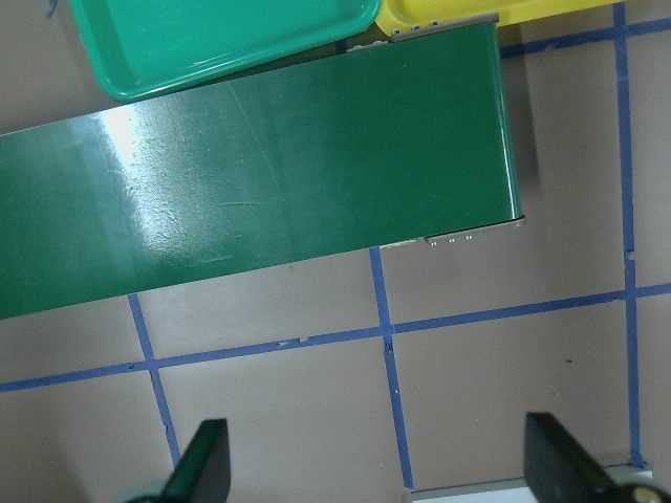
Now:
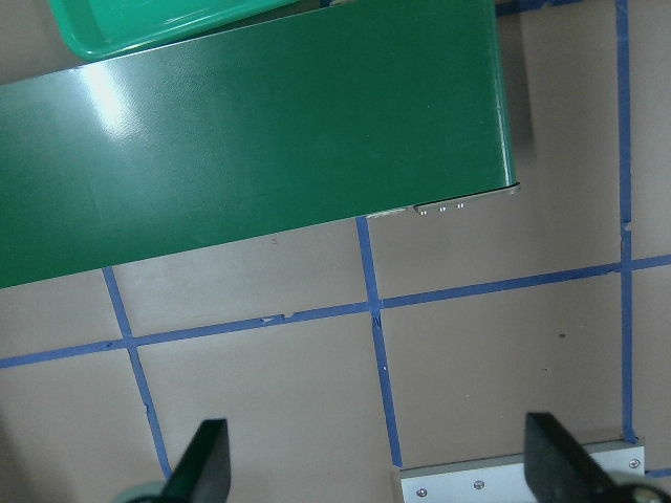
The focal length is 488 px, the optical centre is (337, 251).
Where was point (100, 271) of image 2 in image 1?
[124, 297]
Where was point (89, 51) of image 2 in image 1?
[122, 93]
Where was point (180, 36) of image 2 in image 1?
[205, 79]
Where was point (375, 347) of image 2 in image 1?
[387, 370]
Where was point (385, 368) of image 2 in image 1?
[396, 391]
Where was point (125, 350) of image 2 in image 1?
[147, 372]
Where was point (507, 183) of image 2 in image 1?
[513, 216]
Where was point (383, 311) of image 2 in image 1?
[395, 336]
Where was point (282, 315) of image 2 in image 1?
[298, 339]
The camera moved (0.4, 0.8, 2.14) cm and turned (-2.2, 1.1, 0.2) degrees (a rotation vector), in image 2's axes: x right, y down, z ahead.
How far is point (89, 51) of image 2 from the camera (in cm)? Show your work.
Match in image 1: (122, 93)
Lens distortion: small
Without the rotation = (122, 93) rotated by (2.2, -1.1, -0.2) degrees = (107, 71)
Disparity in y = 71 - 51 = 20 px
Pixels from centre = 71 - 251 = -180 px
Depth = (focal length * move down - pixels from centre * move ahead) / disparity = (488 * 0.8 - (-180) * 2.14) / 20 = (390.4 - (-385.2)) / 20 = 775.6 / 20 = 38.8 cm
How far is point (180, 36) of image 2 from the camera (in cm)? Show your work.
Match in image 1: (205, 79)
Lens distortion: small
Without the rotation = (205, 79) rotated by (2.2, -1.1, -0.2) degrees = (192, 57)
Disparity in y = 57 - 36 = 21 px
Pixels from centre = 57 - 251 = -194 px
Depth = (focal length * move down - pixels from centre * move ahead) / disparity = (488 * 0.8 - (-194) * 2.14) / 21 = (390.4 - (-415.16)) / 21 = 805.56 / 21 = 38.4 cm
